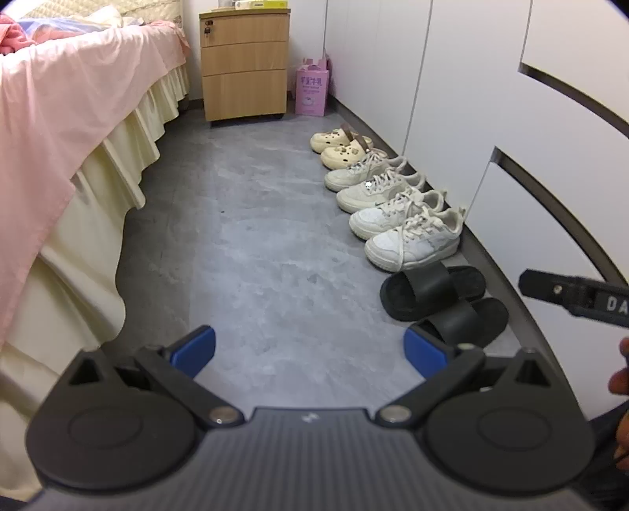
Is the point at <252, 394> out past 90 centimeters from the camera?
No.

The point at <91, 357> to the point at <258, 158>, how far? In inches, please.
About 42.1 inches.

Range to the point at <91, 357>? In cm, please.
About 7.1 centimeters.

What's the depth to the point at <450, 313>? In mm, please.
About 529 millimeters.

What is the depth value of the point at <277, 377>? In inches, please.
About 19.2 inches.

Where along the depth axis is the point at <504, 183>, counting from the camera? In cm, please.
About 53.0 centimeters.

